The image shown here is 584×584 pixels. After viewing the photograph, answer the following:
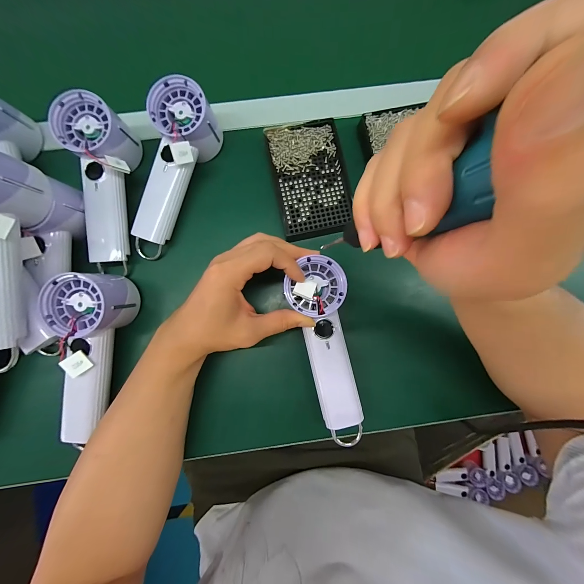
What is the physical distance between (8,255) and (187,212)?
0.168 meters

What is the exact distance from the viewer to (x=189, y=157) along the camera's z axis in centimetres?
27.6

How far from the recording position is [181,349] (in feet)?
0.748

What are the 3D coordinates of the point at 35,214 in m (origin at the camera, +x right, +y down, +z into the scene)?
(-0.248, -0.075, 0.244)

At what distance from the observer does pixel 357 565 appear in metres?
0.251

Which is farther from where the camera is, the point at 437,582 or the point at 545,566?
the point at 437,582

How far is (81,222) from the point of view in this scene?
289mm

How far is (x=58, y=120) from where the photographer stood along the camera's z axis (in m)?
0.262

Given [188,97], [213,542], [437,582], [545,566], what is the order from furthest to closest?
1. [213,542]
2. [188,97]
3. [437,582]
4. [545,566]

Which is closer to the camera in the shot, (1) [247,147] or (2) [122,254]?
(2) [122,254]

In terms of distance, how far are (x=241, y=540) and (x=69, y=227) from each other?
15.53 inches

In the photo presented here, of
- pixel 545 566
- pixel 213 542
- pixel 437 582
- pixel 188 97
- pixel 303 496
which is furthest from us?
pixel 213 542

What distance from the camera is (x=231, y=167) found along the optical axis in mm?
340

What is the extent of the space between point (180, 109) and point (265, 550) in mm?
487

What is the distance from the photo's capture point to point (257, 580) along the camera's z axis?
245 millimetres

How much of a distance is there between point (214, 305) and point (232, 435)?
0.164 meters

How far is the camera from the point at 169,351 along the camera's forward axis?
0.229m

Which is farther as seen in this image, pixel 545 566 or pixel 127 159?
pixel 127 159

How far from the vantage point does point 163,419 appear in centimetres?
23.2

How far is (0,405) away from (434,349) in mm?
504

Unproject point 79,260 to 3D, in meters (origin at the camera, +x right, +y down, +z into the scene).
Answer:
(-0.256, -0.038, 0.304)

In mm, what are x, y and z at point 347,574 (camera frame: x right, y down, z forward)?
(54, 275, 246)

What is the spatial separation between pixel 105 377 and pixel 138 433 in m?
0.089
